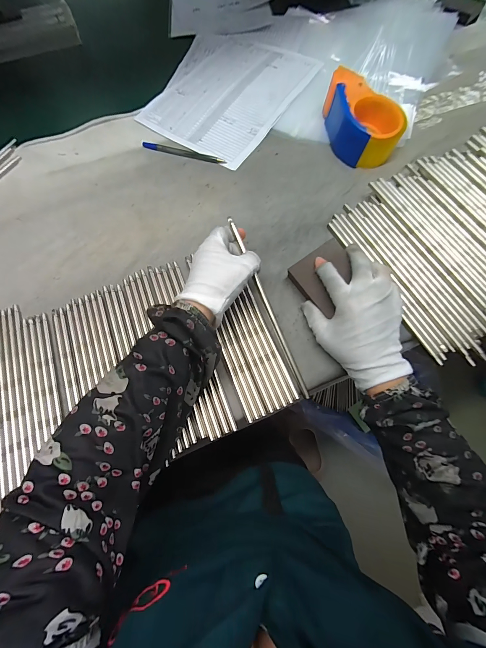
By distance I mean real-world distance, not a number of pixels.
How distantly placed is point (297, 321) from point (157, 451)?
8.22 inches

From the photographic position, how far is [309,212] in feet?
1.329

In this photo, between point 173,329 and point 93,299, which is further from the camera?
point 93,299

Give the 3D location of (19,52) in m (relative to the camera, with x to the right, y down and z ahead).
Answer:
(-0.425, -0.518, 0.532)

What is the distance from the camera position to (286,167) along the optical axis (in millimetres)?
436

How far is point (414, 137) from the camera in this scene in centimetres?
45.8

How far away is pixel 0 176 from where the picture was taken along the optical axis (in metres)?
0.439

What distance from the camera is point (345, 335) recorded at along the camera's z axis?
294 mm

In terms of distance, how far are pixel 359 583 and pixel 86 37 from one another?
37.94 inches

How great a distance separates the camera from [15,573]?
15.9 cm

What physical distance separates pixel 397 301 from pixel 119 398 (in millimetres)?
289

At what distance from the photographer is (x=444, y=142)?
454mm

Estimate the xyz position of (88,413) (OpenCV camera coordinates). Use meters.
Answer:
(-0.118, 0.068, 0.214)

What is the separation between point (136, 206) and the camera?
1.351 ft

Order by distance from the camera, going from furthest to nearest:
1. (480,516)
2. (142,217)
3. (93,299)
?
(142,217), (93,299), (480,516)

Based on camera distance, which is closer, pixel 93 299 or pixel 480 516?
pixel 480 516

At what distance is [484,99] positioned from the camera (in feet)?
1.556

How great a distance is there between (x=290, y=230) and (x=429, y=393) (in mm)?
260

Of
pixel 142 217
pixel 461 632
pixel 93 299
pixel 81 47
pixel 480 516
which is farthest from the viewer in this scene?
pixel 81 47

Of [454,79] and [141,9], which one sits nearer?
[454,79]

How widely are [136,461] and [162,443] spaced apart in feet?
0.133

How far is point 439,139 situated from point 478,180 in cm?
13.9

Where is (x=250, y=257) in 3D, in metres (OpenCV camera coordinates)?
(0.008, -0.072, 0.299)
